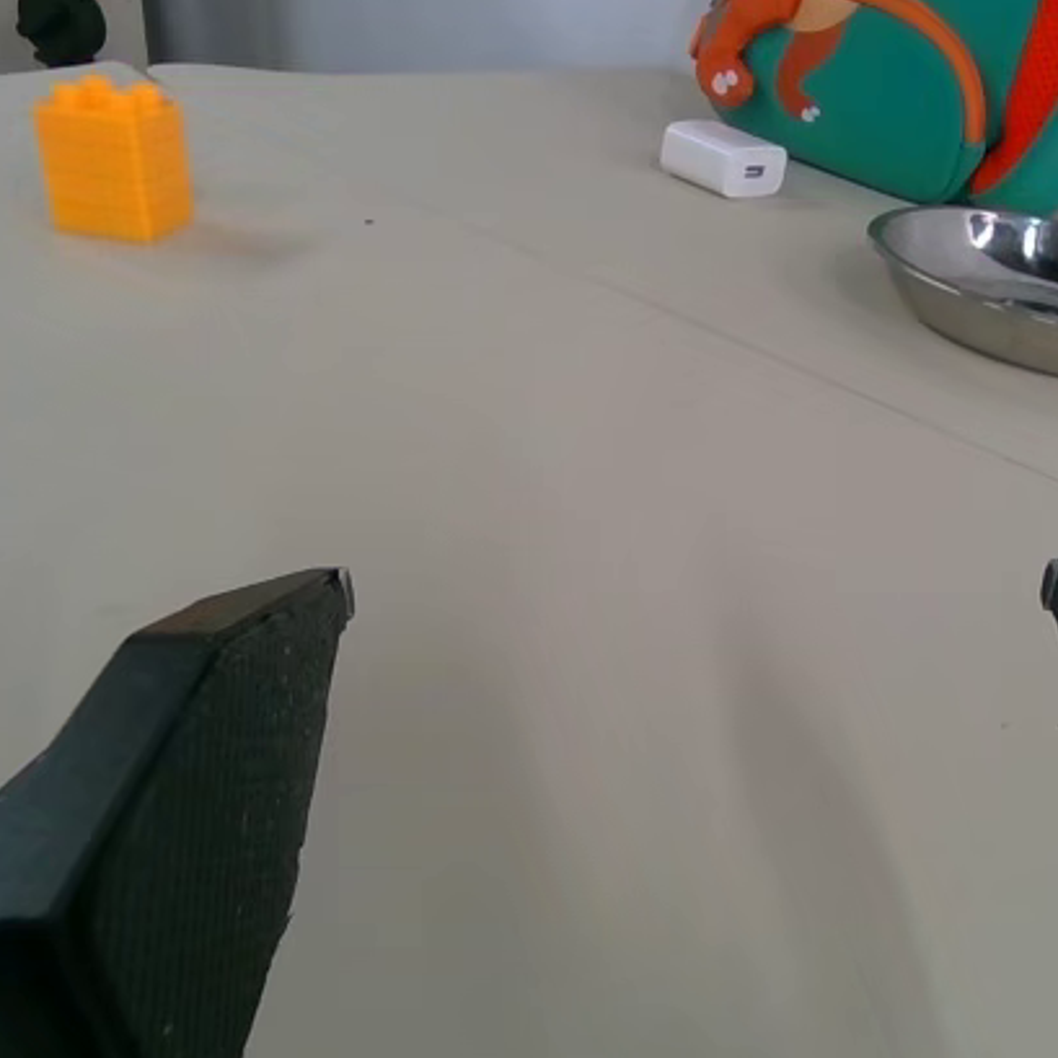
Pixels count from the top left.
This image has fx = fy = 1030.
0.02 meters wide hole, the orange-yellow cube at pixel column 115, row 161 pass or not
no

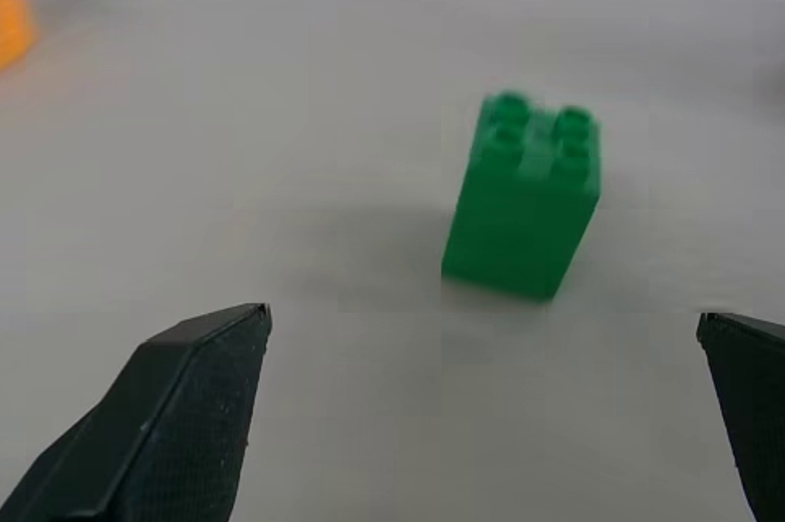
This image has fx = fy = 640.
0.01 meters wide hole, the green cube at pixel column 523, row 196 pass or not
no

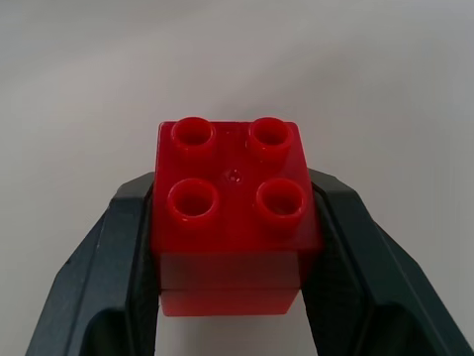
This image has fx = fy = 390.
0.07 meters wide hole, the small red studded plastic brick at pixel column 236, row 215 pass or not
yes

